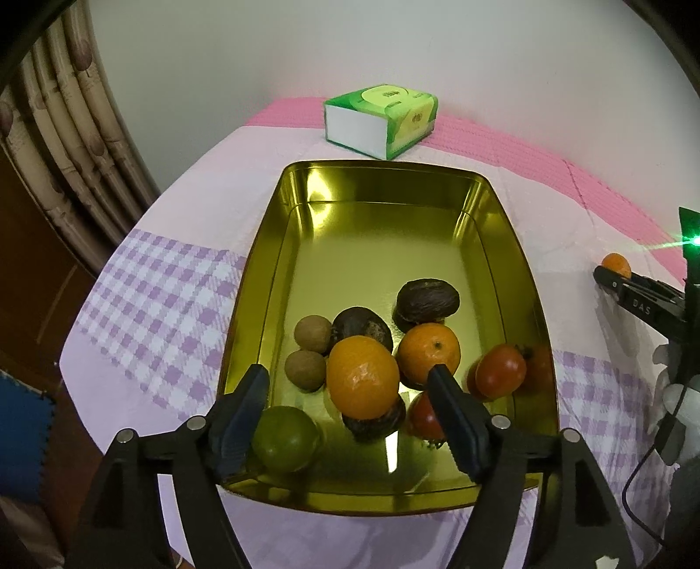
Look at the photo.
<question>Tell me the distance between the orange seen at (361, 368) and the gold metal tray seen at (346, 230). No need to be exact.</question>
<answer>About 14 cm</answer>
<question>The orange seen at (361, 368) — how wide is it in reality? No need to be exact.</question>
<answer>About 3 cm</answer>
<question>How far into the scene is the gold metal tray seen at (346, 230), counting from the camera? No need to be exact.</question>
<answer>About 22 cm</answer>
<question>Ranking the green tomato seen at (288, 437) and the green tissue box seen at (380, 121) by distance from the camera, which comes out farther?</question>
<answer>The green tissue box</answer>
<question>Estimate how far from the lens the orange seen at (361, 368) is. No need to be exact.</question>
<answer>About 11 cm</answer>
